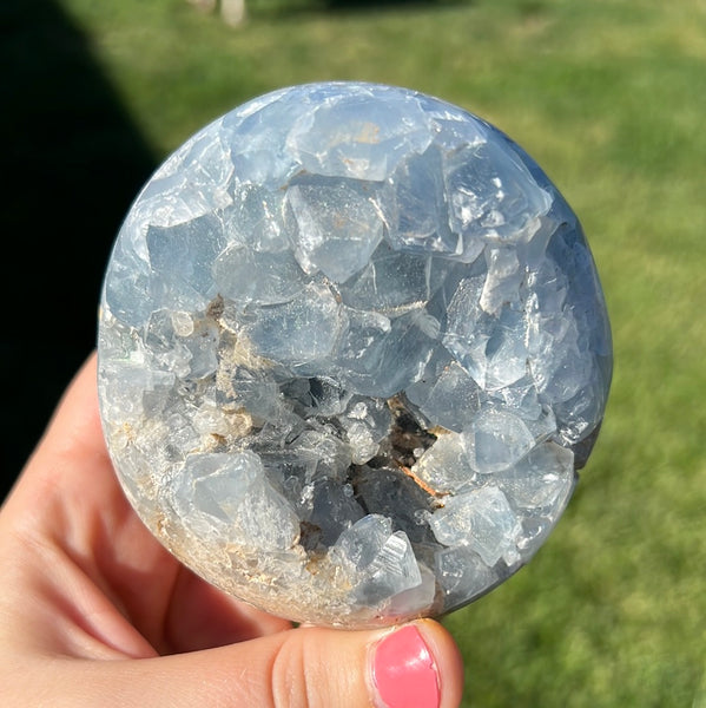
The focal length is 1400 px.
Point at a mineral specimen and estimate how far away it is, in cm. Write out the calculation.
Pixel: (353, 356)
Edges: (334, 83), (367, 621)
Apparent size = sqrt((367 - 334)^2 + (621 - 83)^2) = 539 px
Physical size: about 9.0 cm
Distance = focal length * physical size / apparent size = 1400 * 9.0 / 539 = 23.4 cm
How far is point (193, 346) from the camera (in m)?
0.234
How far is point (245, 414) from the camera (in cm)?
23.5
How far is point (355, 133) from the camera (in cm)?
22.9
